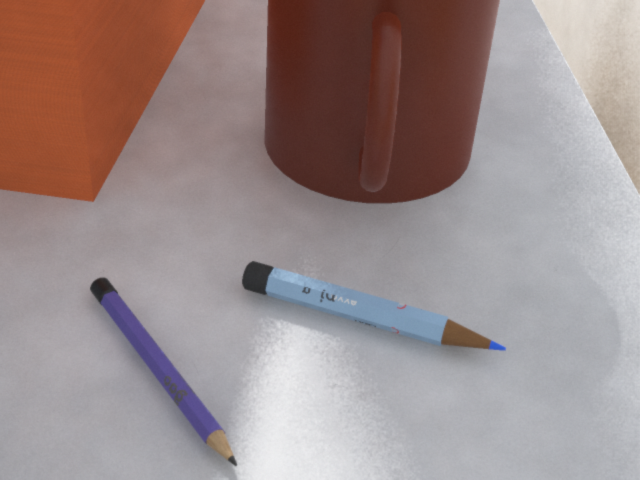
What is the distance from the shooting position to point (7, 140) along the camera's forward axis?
0.363 m

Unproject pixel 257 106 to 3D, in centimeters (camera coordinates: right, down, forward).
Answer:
(-2.8, -6.1, 43.8)

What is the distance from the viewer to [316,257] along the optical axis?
358 mm

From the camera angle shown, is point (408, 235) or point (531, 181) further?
point (531, 181)

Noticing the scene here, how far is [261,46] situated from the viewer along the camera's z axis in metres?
0.483

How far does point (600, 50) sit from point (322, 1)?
2.844 ft

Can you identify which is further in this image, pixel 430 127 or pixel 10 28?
pixel 430 127

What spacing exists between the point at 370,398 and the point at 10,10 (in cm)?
17.8

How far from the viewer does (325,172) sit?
15.01 inches

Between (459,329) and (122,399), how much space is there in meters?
0.111

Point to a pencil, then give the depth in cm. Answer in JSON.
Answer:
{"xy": [361, 307], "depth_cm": 32.5}

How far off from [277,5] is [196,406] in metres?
0.156

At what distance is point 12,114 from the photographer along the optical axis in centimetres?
35.6

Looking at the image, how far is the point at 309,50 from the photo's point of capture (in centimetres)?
35.4

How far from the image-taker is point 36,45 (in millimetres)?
336

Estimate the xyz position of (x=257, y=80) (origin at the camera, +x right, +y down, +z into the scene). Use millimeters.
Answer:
(-30, -75, 456)

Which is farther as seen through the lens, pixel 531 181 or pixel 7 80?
pixel 531 181

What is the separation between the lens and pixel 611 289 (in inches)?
13.89
